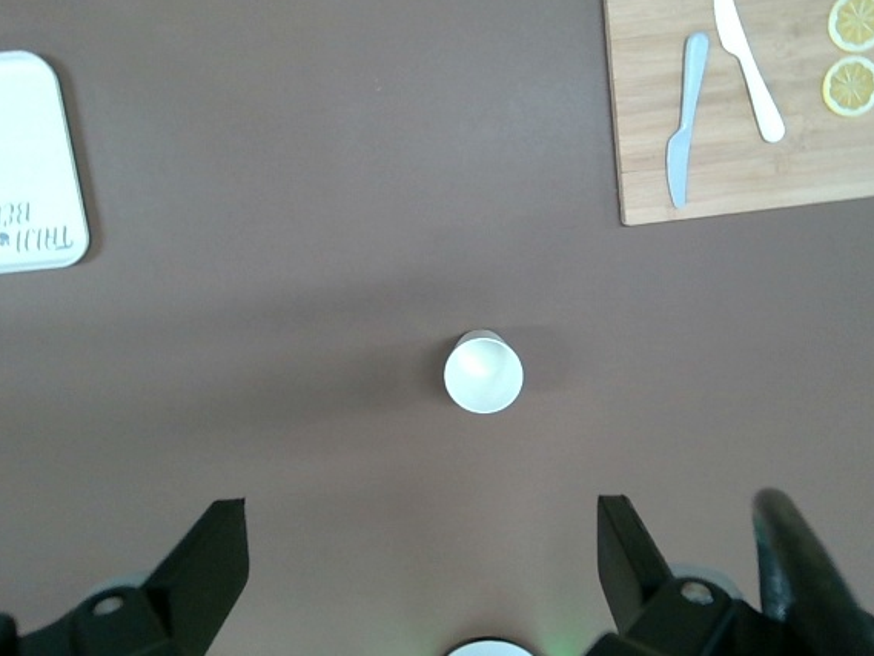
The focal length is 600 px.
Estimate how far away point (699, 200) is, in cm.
62.0
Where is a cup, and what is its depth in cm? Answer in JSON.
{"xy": [483, 371], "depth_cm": 57.5}
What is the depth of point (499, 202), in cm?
62.8
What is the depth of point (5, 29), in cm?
59.9
